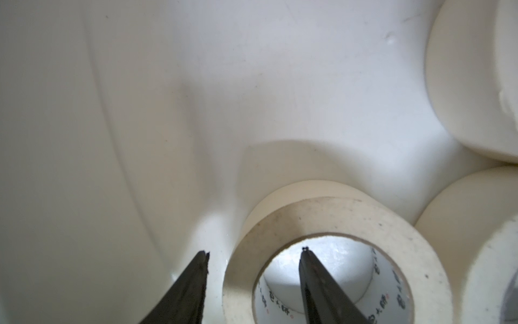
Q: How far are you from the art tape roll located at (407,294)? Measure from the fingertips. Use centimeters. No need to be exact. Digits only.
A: 8
